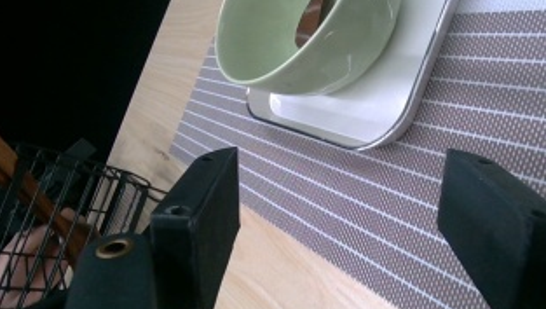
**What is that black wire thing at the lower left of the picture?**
A black wire basket or rack

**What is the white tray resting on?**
The white tray is resting on a striped placemat.

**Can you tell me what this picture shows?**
A gripper's two dark jaws reach over a wooden table with a striped mat, where a pale green container sits on a white tray, and a black wire basket is off to the left.

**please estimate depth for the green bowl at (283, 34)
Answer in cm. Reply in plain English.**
Roughly 26.9 cm.

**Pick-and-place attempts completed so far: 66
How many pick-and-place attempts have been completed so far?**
So far, 66 pick-and-place attempts have been completed.

